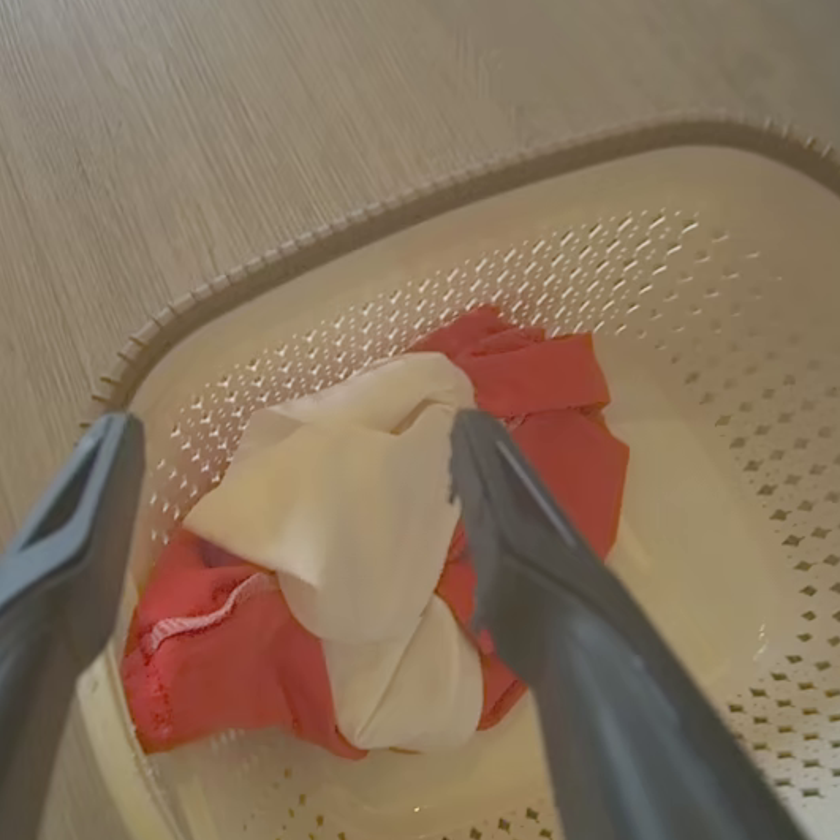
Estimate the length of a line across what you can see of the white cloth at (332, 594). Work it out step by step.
Physical span ≈ 12.5 cm
Edge pixels: (326, 389), (337, 723)
Apparent span = √((337 - 326)² + (723 - 389)²) = 334 px
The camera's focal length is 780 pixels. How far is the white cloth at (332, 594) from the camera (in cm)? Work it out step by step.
Distance = focal length · physical span / apparent span = 780 · 12.5 / 334 = 29.2 cm
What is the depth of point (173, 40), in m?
0.496
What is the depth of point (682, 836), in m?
0.056
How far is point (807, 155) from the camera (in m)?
0.265
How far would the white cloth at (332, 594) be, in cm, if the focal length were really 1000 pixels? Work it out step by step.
Distance = focal length · physical span / apparent span = 1000 · 12.5 / 334 = 37.4 cm
